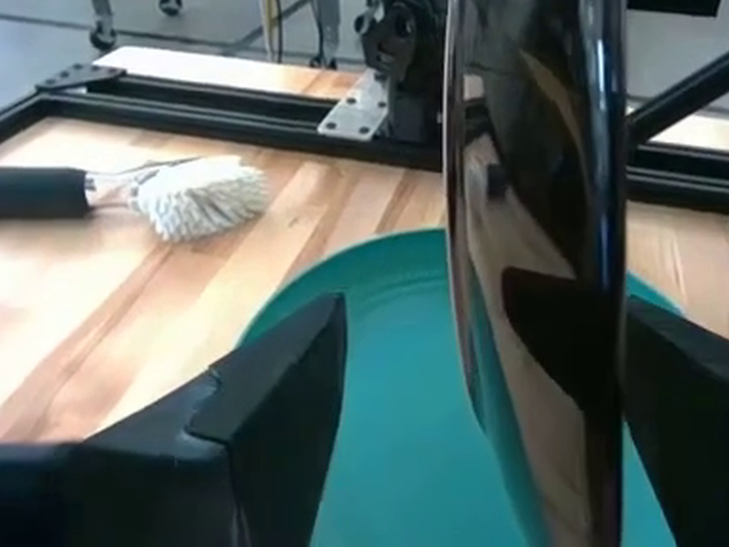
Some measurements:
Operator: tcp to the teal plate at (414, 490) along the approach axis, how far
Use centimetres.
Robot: About 12 centimetres.
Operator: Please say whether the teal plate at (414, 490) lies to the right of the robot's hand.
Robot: No.
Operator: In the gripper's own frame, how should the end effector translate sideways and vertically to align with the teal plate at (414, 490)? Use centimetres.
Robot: Left: 1 centimetre, down: 16 centimetres.
